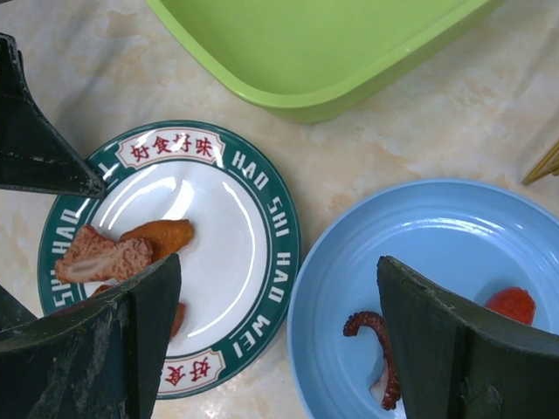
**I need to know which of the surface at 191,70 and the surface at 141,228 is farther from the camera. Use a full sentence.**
When the surface at 191,70 and the surface at 141,228 are compared by camera distance, the farther is the surface at 191,70.

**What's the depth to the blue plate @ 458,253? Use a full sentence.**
Judging by eye, the blue plate @ 458,253 is 256mm from the camera.

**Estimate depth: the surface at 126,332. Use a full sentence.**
The surface at 126,332 lies at roughly 97mm from the camera.

